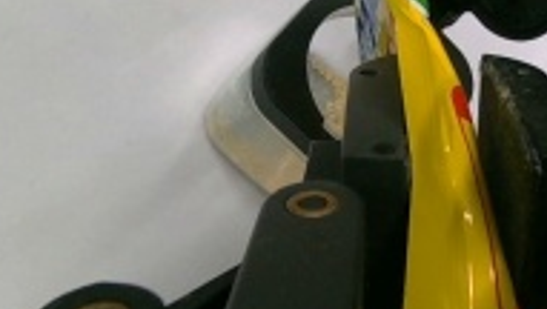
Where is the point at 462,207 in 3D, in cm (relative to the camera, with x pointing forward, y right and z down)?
(8.4, 2.6, 0.7)

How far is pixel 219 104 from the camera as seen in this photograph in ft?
0.897

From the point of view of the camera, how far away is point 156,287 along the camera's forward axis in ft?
0.883

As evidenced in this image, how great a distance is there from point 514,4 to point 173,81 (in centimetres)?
15.0

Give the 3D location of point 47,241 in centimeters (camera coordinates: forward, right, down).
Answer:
(25.8, -8.4, 3.3)

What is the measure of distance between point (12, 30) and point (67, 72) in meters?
0.026

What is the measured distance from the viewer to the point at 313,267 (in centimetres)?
6.7

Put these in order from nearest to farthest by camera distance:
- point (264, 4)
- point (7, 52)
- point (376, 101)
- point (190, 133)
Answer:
point (376, 101) → point (7, 52) → point (190, 133) → point (264, 4)

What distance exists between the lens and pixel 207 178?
283 millimetres

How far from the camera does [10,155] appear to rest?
25.8 cm

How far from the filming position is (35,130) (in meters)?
0.263

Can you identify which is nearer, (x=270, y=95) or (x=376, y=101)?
(x=376, y=101)

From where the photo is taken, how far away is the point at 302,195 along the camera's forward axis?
79 mm

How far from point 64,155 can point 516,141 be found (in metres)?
0.217

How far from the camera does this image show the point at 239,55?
296 millimetres

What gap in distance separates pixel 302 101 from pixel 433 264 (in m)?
0.138

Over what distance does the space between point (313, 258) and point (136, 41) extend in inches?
9.11

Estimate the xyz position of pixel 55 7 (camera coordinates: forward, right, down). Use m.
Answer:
(0.273, -0.089, -0.062)

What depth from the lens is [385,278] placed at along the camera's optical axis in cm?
8.4

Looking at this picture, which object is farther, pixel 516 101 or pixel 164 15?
pixel 164 15

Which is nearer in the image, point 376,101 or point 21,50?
point 376,101

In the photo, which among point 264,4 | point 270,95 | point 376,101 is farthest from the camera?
point 264,4
